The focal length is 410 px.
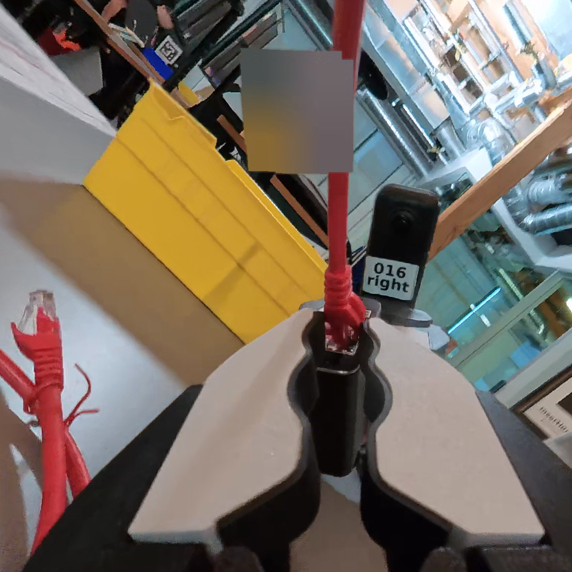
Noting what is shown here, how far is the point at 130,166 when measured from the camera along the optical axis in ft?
1.219

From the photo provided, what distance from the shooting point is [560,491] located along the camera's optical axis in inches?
2.31

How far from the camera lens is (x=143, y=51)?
4011 millimetres

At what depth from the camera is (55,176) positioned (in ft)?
1.156

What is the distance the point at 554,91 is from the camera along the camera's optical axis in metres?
2.825

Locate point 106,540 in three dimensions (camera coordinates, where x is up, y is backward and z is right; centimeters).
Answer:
(-4.0, -6.3, -2.7)

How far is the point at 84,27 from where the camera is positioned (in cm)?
272.6

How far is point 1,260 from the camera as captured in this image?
22.0 centimetres

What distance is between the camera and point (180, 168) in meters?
0.365

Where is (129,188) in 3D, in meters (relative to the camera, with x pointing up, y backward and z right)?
(0.075, -0.375, -0.123)

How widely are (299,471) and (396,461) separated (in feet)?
0.058

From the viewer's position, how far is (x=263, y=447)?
0.076 meters

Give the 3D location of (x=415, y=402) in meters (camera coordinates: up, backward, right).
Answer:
(-0.026, -0.082, 0.029)
